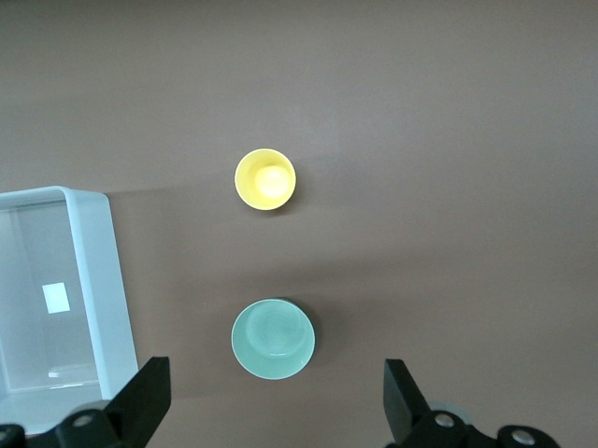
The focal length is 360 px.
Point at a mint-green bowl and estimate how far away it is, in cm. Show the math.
Pixel: (273, 338)
Edge pixels: (232, 339), (314, 339)
Span in pixels = 314 - 232 = 82 px
True span: about 12.2 cm
Depth = focal length * true span / span in pixels = 360 * 12.2 / 82 = 53.6 cm
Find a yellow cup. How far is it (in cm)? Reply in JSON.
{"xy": [264, 175], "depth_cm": 53.1}
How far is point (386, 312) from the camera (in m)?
0.55
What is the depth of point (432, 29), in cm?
50.6
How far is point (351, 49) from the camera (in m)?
0.51
